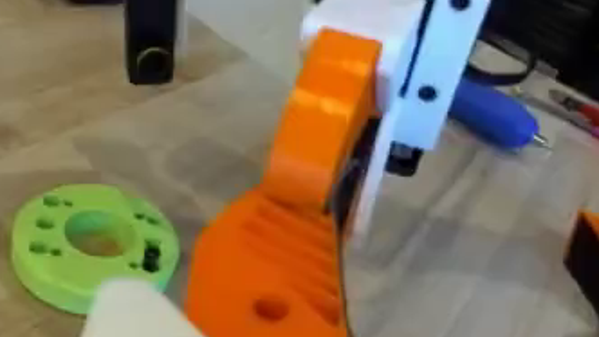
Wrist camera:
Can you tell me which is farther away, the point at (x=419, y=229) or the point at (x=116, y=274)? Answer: point at (x=419, y=229)
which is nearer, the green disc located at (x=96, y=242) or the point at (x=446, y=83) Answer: point at (x=446, y=83)
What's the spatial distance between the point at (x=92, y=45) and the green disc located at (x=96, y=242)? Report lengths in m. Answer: 0.25
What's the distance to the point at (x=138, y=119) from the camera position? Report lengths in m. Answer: 0.49
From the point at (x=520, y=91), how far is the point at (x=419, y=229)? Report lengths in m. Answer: 0.40
